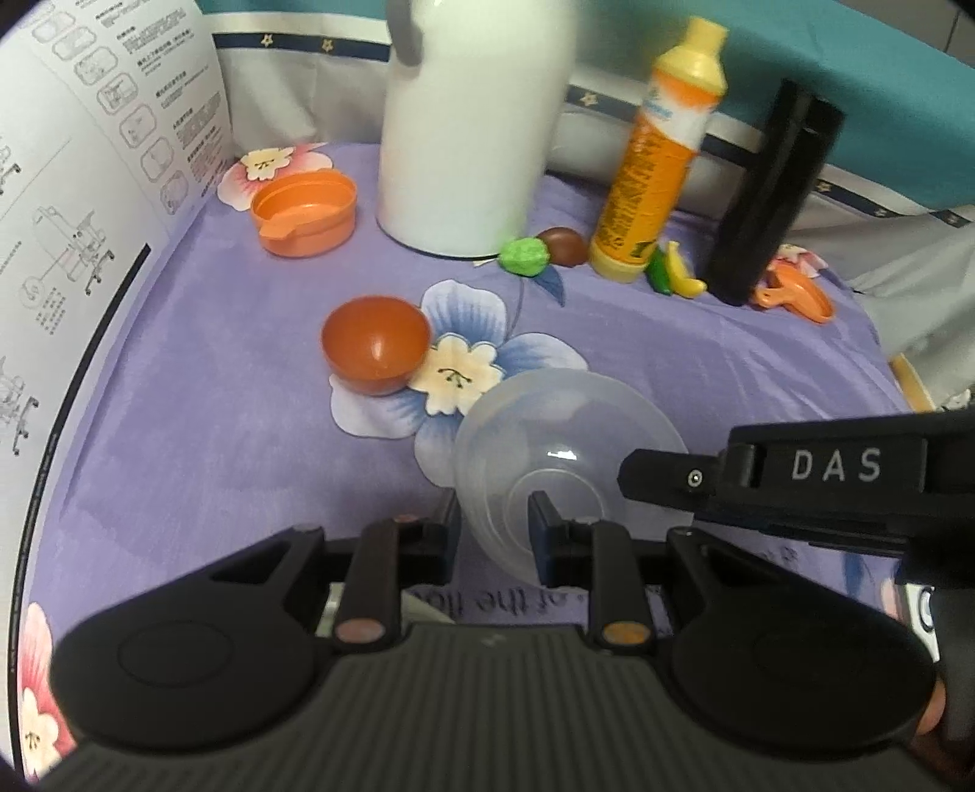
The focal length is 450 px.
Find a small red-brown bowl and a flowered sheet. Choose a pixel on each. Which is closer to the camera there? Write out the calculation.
Small red-brown bowl: pixel (376, 345), depth ≈ 27.4 cm
Flowered sheet: pixel (214, 396), depth ≈ 24.5 cm
Comparison: 24.5 < 27.4
Closer: flowered sheet
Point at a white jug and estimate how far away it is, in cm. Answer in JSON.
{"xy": [470, 122], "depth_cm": 27.5}
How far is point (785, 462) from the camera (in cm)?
8.5
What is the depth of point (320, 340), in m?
0.243
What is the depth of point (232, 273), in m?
0.308
